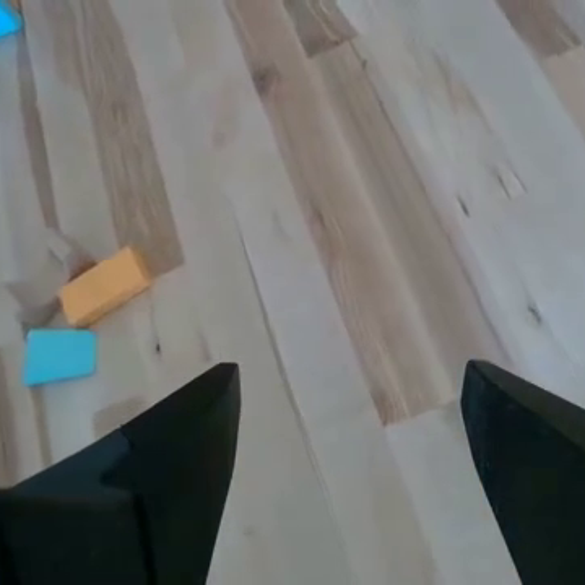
Prompt: If the gripper swept sideways toward the orange block @ [114, 281], which of its sides, left or right, would the gripper reach first, as seen from the camera?
Response: right

Prompt: With the picture turned half a revolution, where would the gripper lie relative to the orange block @ [114, 281], right or left?
Response: left

